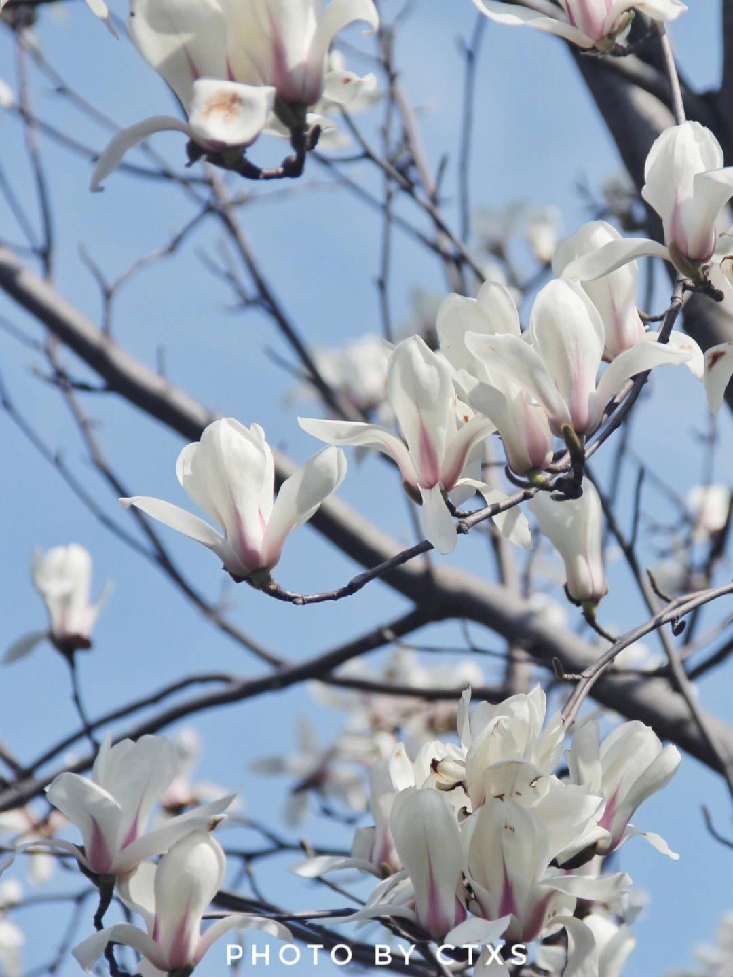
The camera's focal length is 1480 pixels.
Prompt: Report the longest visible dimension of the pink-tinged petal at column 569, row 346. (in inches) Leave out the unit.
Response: 3.1

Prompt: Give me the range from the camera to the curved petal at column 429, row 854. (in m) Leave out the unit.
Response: 0.723

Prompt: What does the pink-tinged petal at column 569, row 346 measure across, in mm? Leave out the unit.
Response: 34

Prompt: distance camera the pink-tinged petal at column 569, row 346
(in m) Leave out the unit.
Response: 0.741

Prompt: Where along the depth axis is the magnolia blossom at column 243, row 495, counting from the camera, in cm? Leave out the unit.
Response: 78.3

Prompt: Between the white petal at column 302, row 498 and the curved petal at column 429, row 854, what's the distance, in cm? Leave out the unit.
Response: 19.1

